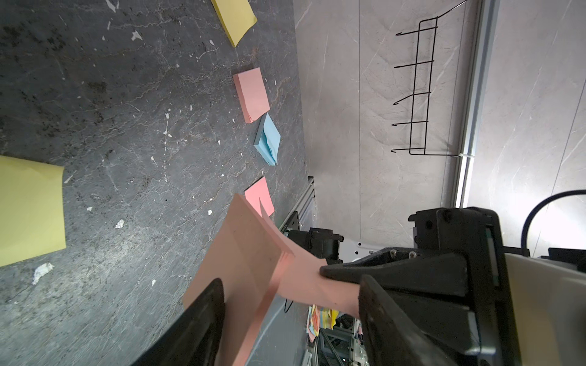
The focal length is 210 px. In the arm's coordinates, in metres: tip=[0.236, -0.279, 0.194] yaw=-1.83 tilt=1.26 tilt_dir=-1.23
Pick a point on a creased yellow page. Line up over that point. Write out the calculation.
Creased yellow page: at (236, 17)
Spot straight below the gripper: (82, 253)
Gap right in the picture ≈ 0.156 m
Gap up in the picture ≈ 0.306 m
Picture right, in the arm's axes = (cos(yaw), sin(yaw)) = (cos(-1.83), sin(-1.83)) = (-0.256, -0.967)
Picture up, in the arm's axes = (-sin(yaw), cos(yaw)) = (0.967, -0.256)
Move = gap right × picture right + gap up × picture up = 0.156 × (-0.256, -0.967) + 0.306 × (0.967, -0.256) = (0.256, -0.229) m
Target = tip + move = (0.236, -0.279) + (0.256, -0.229) = (0.492, -0.508) m
Distance to move = √(0.256² + (-0.229)²) = 0.343 m
Already lined up (within 0.02 m)? 0.343 ≥ 0.02, so no
